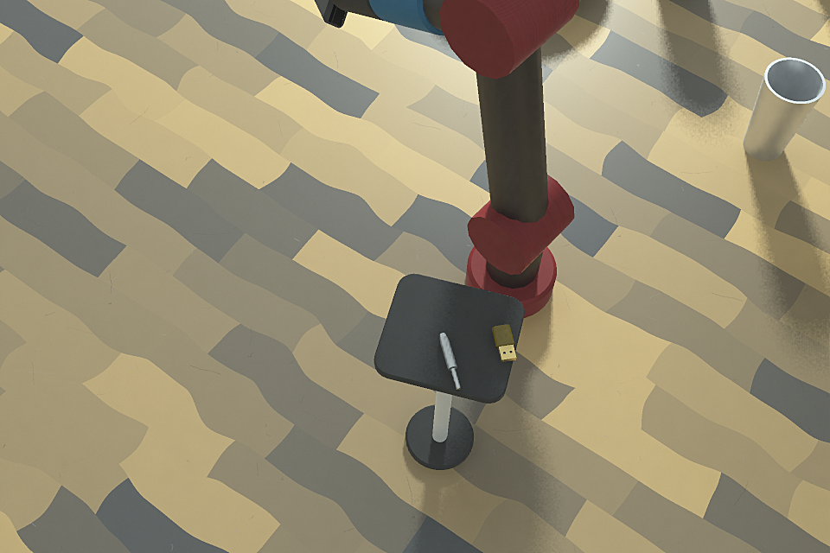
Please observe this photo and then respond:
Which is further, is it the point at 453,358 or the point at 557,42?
the point at 557,42

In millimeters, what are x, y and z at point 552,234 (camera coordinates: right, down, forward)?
(133, -40, 1002)

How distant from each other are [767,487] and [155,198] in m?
0.716

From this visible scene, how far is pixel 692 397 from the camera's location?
105.4cm

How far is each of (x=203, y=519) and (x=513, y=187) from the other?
0.425 metres

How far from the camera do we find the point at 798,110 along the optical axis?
44.03 inches

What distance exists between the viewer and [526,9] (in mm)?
743

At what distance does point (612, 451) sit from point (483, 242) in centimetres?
24.2

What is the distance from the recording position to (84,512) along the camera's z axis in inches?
38.59

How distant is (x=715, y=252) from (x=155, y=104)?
671 millimetres

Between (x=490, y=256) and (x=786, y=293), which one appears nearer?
(x=490, y=256)

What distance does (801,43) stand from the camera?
4.288 ft

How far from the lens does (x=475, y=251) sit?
109.7 centimetres

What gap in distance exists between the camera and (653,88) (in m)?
1.264

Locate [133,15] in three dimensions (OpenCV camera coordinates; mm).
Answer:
(-355, -330, 1309)

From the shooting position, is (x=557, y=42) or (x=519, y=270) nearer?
(x=519, y=270)

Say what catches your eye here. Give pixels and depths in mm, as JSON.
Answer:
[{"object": "plug", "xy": [504, 342], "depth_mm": 824}]

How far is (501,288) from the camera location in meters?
1.075
